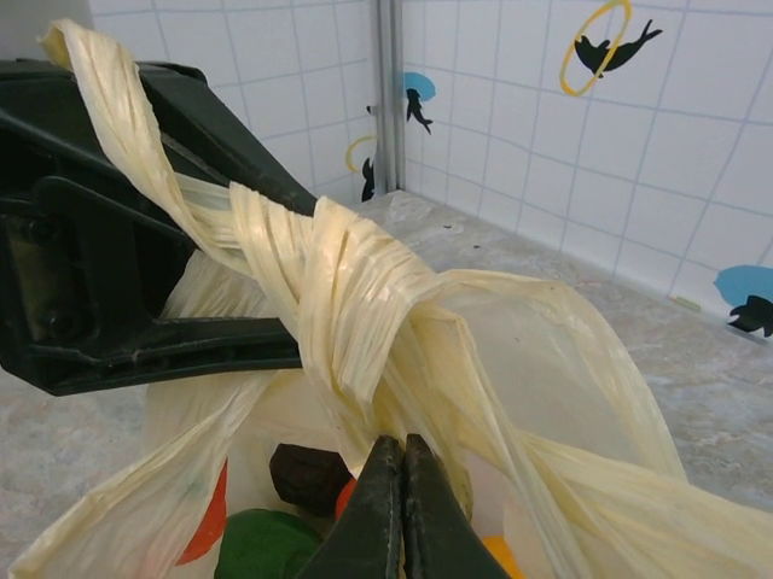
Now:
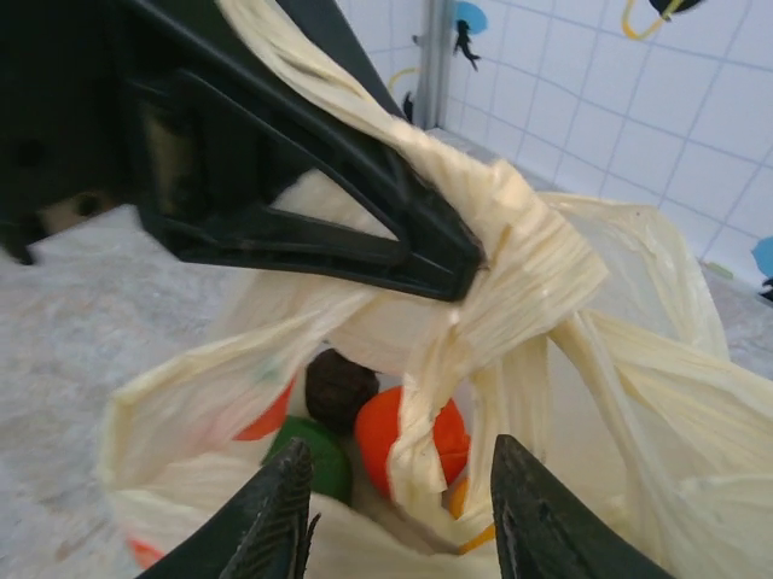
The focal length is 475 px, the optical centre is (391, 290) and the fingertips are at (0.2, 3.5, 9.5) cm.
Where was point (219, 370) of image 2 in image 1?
[135, 499]
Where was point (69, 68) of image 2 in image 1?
out of view
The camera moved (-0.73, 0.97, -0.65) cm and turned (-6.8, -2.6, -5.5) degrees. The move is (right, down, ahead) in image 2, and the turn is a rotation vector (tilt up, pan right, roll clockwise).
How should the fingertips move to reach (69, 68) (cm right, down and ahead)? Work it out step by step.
Match in image 1: out of view, so can't triangulate
Depth by eye ~ 8.5 cm
Right of the camera ~ -5.9 cm
Down from the camera ~ -4.1 cm
Offset = (right, down, depth) - fingertips = (-5.9, -4.1, 8.5) - (0.2, 3.5, 9.5) = (-6.1, -7.6, -1.0) cm
Would closing now pinch that exact spot? no
